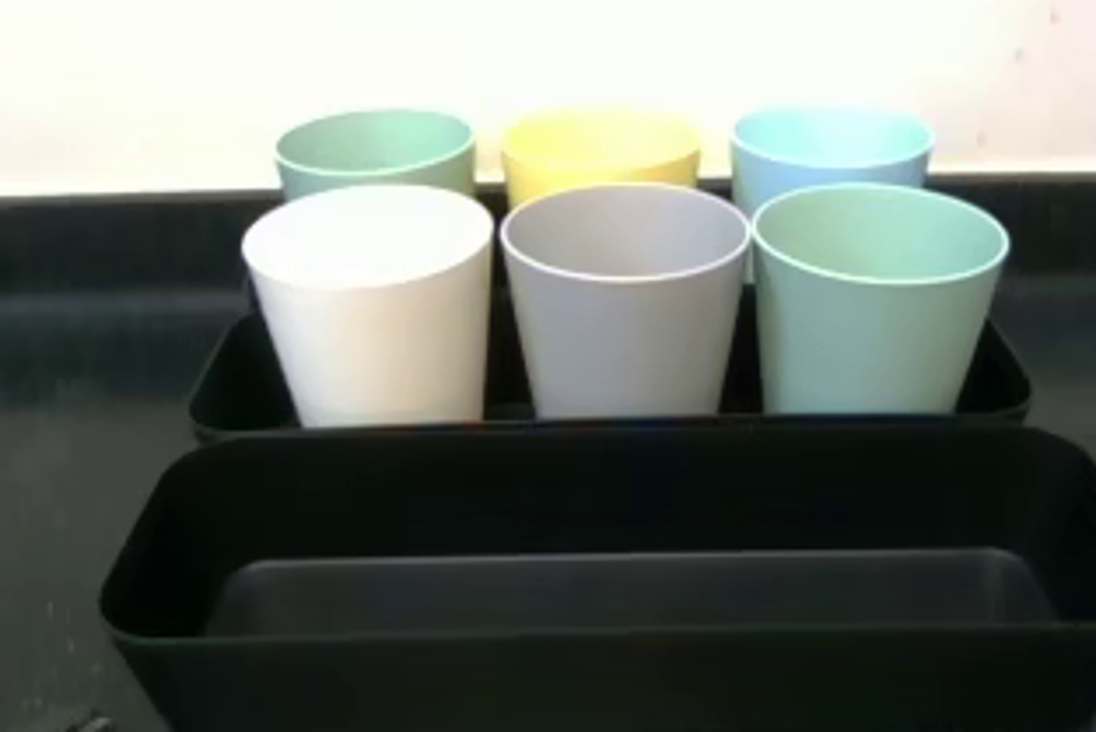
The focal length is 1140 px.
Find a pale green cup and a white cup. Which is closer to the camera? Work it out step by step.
Pale green cup: pixel (859, 292), depth ≈ 31.8 cm
White cup: pixel (400, 232), depth ≈ 35.8 cm
Comparison: 31.8 < 35.8
Closer: pale green cup
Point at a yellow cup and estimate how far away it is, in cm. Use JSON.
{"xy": [572, 134], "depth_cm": 43.6}
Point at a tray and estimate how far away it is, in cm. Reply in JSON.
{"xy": [597, 576], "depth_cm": 34.2}
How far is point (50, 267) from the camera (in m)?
0.496
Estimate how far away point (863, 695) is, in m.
0.279
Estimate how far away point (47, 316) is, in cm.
49.5
